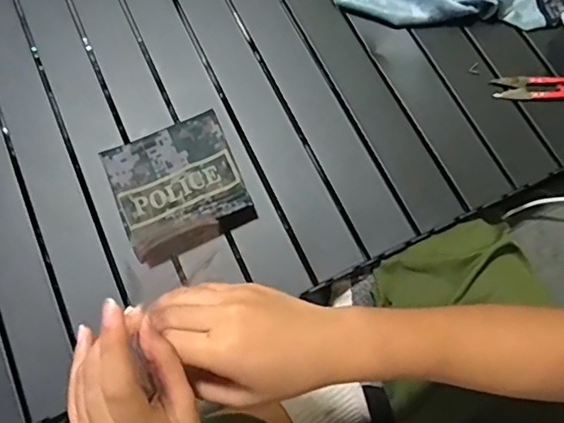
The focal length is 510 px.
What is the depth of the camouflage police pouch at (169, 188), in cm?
52.9
